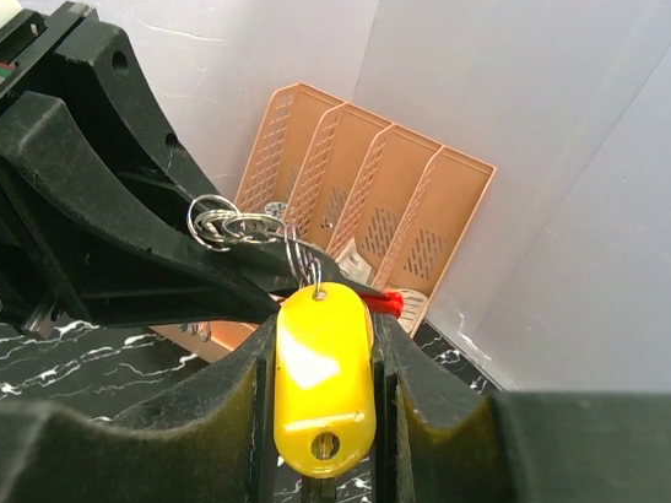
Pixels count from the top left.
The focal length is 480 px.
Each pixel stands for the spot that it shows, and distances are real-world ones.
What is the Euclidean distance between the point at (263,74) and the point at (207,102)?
9.4 cm
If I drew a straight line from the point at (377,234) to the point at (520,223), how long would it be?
22.9 cm
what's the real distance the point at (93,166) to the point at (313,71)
68.9 cm
